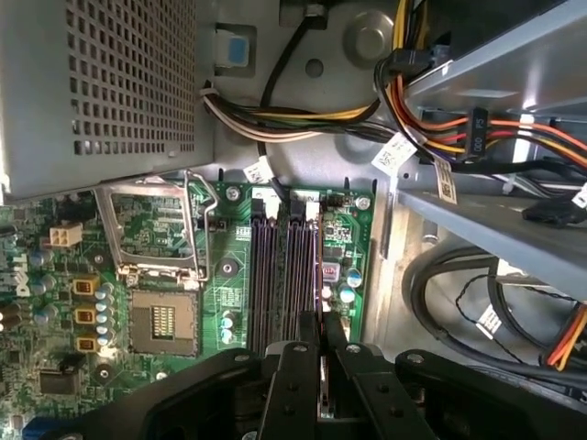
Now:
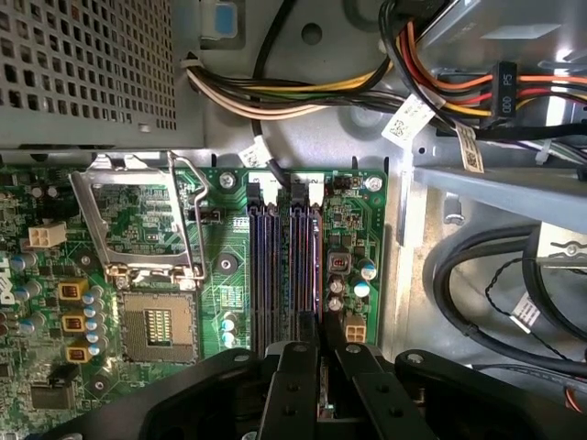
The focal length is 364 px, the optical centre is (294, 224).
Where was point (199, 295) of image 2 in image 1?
[201, 295]
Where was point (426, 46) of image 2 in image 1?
[411, 95]
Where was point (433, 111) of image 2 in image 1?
[416, 147]
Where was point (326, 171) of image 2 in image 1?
[322, 190]
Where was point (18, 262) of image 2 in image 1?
[37, 258]
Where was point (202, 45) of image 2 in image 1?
[216, 71]
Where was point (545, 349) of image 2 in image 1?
[504, 354]
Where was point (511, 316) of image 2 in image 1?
[477, 324]
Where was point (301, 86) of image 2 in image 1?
[303, 114]
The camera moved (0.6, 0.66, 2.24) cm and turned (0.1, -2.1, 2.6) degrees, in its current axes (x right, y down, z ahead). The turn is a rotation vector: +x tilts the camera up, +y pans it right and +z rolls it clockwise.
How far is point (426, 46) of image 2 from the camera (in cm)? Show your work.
In image 1: (411, 95)
Lens distortion: small
Corrected for the turn = (411, 95) rotated by (-0.1, 2.1, -2.6) degrees = (420, 89)
Parallax in y = 89 - 46 = 43 px
Pixels from centre = 89 - 224 = -135 px
Depth = (focal length · move down - pixels from centre · move ahead) / parallax = (364 · 0.66 - (-135) · 2.24) / 43 = (240.24 - (-302.4)) / 43 = 542.64 / 43 = 12.6 cm
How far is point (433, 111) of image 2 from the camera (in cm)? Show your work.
In image 1: (416, 147)
Lens distortion: small
Corrected for the turn = (416, 147) rotated by (-0.1, 2.1, -2.6) degrees = (427, 141)
Parallax in y = 141 - 111 = 30 px
Pixels from centre = 141 - 224 = -83 px
Depth = (focal length · move down - pixels from centre · move ahead) / parallax = (364 · 0.66 - (-83) · 2.24) / 30 = (240.24 - (-185.92)) / 30 = 426.16 / 30 = 14.2 cm
